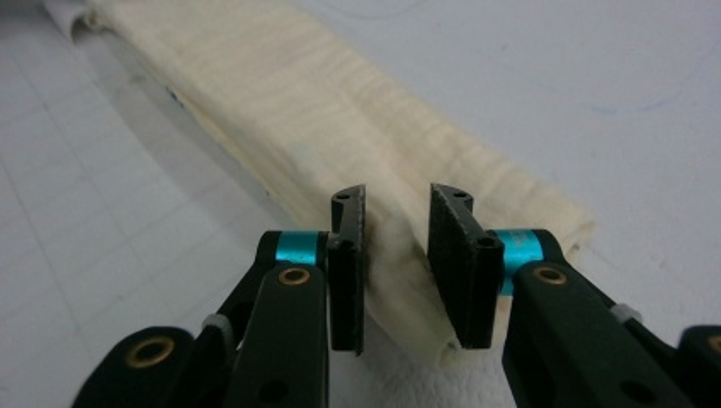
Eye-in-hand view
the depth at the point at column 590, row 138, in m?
0.152 m
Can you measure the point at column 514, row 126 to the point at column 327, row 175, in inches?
3.5 in
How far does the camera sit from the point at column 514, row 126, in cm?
15.6 cm
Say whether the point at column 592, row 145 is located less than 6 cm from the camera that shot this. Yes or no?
no
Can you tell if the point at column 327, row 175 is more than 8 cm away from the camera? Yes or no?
yes
